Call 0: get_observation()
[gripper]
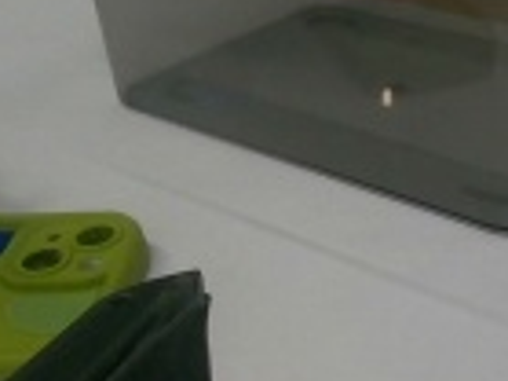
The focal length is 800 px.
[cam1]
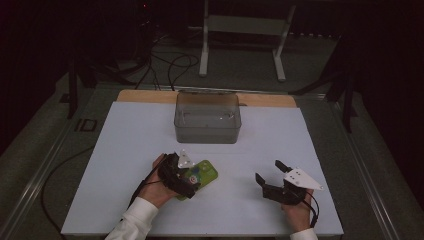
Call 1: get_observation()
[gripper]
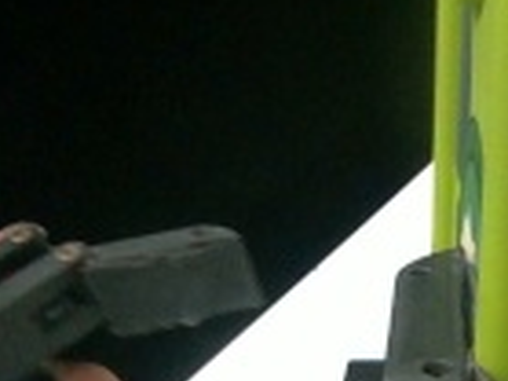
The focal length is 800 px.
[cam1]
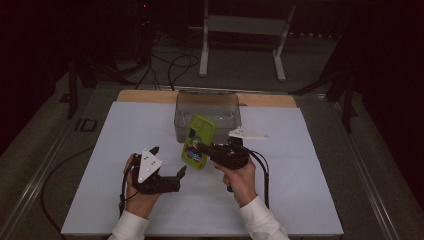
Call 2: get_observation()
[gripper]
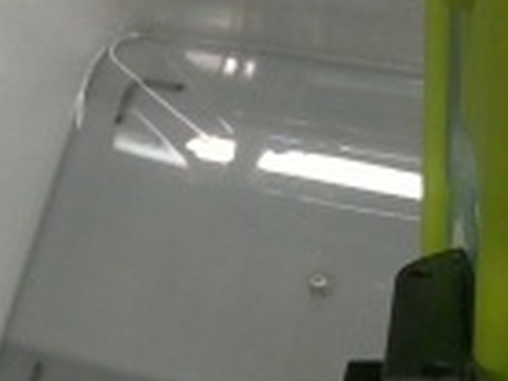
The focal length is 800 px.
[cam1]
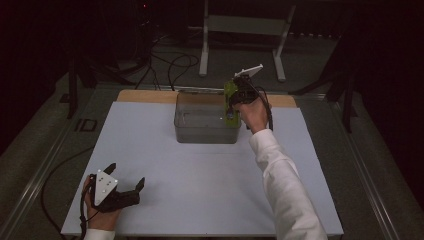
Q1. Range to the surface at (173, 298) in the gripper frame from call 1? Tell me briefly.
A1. 8.6 in, roughly.

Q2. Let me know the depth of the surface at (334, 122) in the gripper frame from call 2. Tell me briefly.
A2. It's roughly 11.2 in from the lens.

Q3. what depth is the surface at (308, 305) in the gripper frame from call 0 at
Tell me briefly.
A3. Somewhere near 9.9 in.

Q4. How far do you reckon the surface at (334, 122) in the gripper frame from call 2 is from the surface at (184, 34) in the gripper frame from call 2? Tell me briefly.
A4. Roughly 2.8 in in a straight line.

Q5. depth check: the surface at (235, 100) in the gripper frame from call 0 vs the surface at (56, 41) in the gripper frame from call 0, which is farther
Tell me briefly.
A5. The surface at (56, 41) in the gripper frame from call 0 is deeper.

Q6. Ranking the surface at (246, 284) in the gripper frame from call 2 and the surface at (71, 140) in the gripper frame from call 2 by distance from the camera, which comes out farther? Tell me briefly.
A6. It would be the surface at (71, 140) in the gripper frame from call 2.

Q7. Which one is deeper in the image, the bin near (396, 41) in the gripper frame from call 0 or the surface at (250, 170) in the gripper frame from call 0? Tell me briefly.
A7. The surface at (250, 170) in the gripper frame from call 0 is the more distant one.

